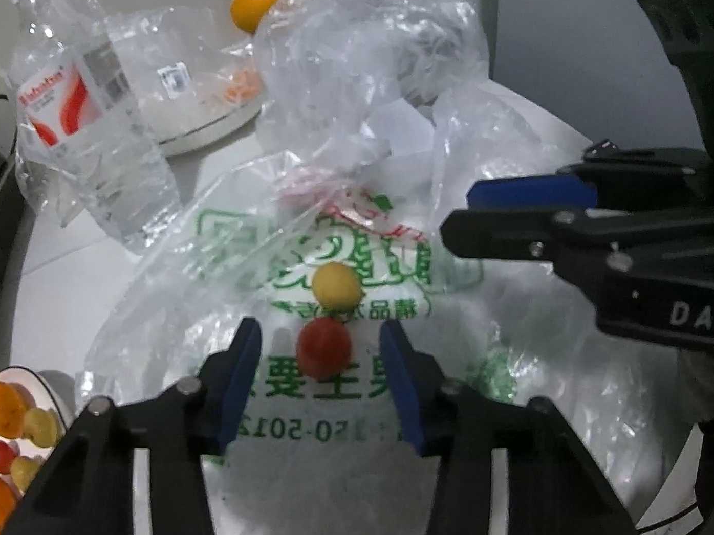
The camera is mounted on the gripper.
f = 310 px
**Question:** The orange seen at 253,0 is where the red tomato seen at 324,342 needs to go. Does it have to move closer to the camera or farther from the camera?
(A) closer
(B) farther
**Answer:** B

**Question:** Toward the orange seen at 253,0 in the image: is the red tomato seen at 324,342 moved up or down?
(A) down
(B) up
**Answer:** B

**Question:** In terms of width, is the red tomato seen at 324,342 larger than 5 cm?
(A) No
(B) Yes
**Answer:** A

